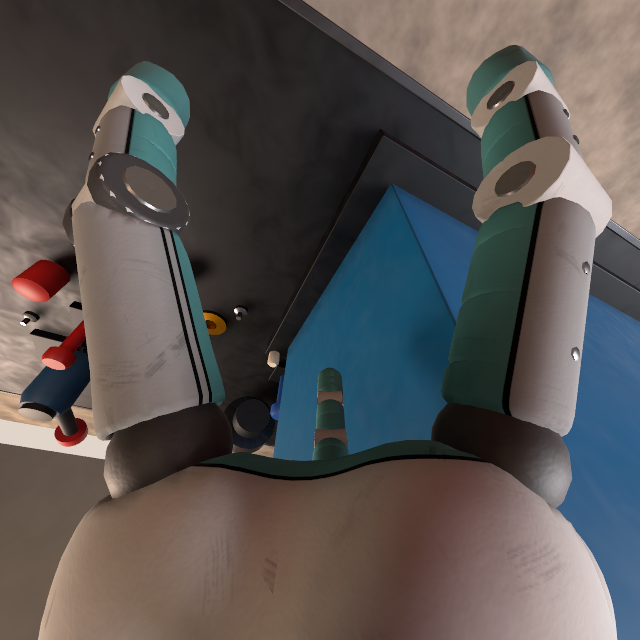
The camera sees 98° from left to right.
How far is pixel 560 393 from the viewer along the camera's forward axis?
39 millimetres

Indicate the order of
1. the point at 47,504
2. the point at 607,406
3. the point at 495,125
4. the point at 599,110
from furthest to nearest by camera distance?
the point at 47,504 → the point at 599,110 → the point at 607,406 → the point at 495,125

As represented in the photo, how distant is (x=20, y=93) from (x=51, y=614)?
1.762 ft

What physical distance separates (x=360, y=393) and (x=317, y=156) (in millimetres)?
311

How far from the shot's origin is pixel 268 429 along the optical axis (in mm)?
753

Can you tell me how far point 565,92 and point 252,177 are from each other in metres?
1.176

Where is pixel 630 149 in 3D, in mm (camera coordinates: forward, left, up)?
(1011, -1144, 628)

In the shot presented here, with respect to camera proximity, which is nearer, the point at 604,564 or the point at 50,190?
the point at 604,564

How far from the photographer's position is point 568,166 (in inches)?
1.82

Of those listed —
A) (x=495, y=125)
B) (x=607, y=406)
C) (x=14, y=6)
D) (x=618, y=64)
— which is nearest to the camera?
(x=495, y=125)

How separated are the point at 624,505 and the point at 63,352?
72.1cm

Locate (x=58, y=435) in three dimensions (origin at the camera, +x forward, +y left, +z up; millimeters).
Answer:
(749, 714, -316)

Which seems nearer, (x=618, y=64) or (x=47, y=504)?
(x=618, y=64)

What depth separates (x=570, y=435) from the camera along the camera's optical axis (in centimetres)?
14.7

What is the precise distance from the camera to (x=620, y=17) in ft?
2.577

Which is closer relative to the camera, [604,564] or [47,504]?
[604,564]

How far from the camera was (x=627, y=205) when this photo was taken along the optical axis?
1.151 meters

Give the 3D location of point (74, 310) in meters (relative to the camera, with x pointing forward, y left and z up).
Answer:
(0.557, 0.499, 0.019)

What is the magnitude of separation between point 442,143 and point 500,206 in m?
0.382

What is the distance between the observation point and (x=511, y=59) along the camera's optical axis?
0.072 metres

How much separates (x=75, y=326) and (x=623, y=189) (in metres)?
1.905

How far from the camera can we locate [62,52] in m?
0.302

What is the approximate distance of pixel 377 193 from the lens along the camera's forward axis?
1.196 ft
